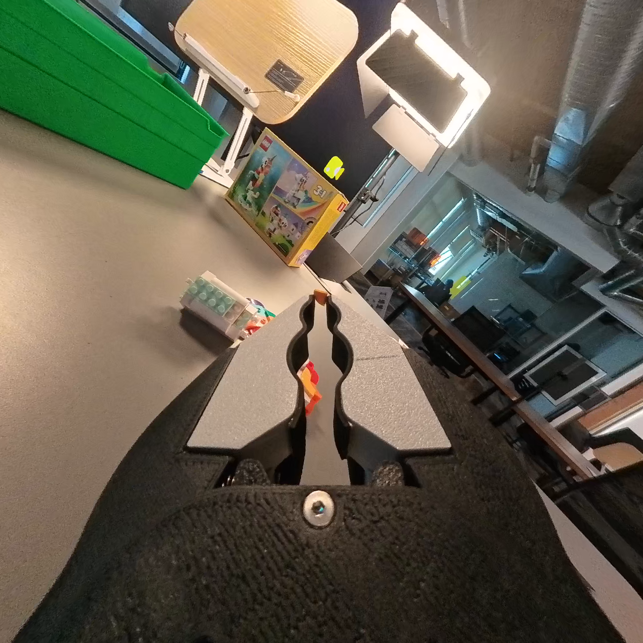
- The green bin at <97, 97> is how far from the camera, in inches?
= 10.9
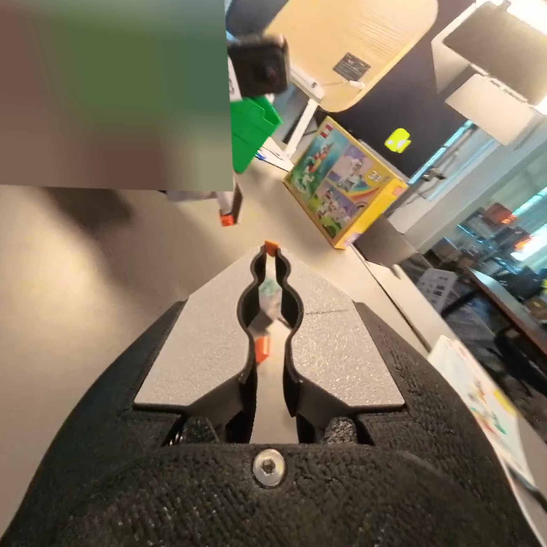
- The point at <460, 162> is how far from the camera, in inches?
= 174.4
